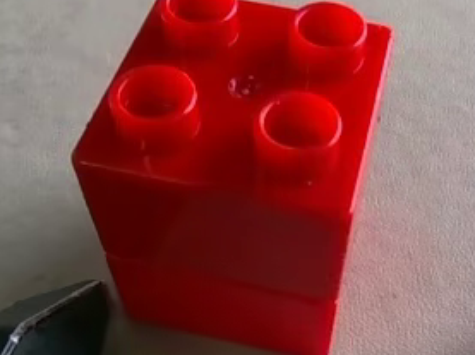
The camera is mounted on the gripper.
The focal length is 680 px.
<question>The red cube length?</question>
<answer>1.8 inches</answer>
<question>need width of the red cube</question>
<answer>1.2 inches</answer>
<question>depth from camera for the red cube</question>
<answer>3.0 inches</answer>
